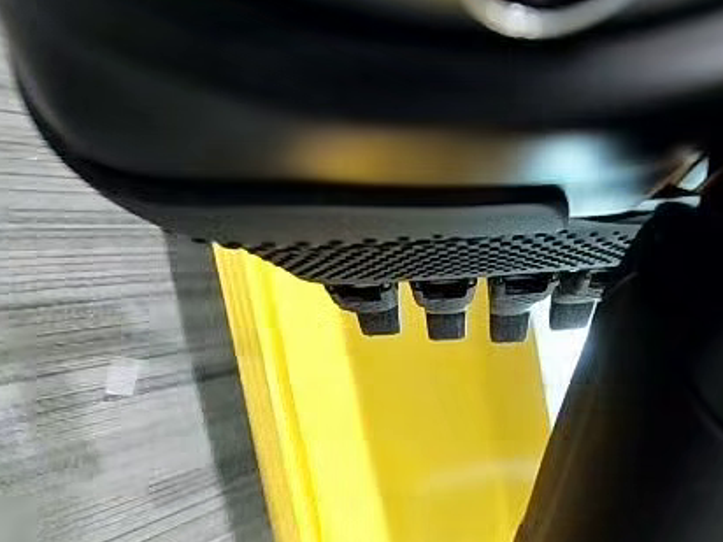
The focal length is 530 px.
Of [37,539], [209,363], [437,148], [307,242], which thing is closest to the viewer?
[437,148]

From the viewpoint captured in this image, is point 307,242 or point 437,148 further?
point 307,242

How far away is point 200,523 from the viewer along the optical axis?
0.65 m

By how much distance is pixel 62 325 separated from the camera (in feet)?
1.93

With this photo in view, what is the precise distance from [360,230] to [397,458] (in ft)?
1.82

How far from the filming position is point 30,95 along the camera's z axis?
6.9 centimetres

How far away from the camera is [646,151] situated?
5.0 centimetres

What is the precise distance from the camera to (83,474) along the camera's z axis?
579 millimetres

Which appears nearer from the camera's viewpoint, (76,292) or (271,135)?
(271,135)

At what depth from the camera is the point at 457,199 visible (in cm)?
6.4

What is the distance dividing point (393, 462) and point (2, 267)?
422 mm

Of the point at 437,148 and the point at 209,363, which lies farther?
the point at 209,363

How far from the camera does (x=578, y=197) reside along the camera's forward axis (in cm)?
6.0

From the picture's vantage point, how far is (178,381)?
0.65m

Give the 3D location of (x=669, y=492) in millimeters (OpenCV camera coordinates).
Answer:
(37, 27, 57)

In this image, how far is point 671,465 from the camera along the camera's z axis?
57 millimetres

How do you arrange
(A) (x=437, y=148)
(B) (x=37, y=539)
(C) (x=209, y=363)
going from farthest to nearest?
(C) (x=209, y=363) → (B) (x=37, y=539) → (A) (x=437, y=148)

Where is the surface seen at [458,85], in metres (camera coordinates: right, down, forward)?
(0.009, -0.017, 0.050)

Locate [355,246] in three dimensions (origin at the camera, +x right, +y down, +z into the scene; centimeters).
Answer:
(-0.1, -0.4, 8.6)

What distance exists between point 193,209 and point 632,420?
0.203ft

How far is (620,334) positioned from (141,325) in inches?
24.98

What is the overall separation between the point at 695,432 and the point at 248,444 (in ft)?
2.29

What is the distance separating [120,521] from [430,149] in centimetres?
66.0
